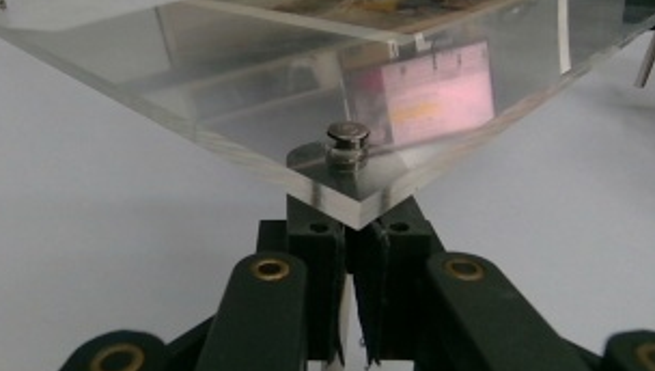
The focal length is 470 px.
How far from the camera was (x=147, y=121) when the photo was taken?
0.629ft

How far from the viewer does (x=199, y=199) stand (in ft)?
0.556

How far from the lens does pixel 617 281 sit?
0.644ft

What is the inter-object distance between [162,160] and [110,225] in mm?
36

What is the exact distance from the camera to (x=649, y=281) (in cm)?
20.1

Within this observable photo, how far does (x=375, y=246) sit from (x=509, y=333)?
2.6 cm

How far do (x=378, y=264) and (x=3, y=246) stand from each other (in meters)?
0.122

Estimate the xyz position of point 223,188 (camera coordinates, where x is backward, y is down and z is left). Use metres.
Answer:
(-0.176, 0.001, 0.040)

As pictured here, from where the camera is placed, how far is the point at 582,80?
334 millimetres

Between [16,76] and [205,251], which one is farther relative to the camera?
[16,76]

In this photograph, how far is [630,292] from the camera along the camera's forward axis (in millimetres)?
194

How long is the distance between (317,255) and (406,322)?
18 millimetres

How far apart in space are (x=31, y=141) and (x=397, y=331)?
15.7 centimetres

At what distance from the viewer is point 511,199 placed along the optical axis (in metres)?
0.218

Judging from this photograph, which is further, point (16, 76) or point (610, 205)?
point (610, 205)

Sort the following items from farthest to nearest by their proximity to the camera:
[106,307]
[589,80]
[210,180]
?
1. [589,80]
2. [210,180]
3. [106,307]

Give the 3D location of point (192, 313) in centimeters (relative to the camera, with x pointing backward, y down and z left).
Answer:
(-13.8, 3.8, 4.0)

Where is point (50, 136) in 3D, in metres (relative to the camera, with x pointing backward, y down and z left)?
(-0.172, -0.019, 0.107)

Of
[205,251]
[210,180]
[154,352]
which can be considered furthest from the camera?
[210,180]

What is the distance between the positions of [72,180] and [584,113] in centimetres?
29.0

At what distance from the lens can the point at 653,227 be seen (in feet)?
0.755

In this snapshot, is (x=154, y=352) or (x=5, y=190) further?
(x=5, y=190)

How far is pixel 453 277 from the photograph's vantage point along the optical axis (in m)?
0.072
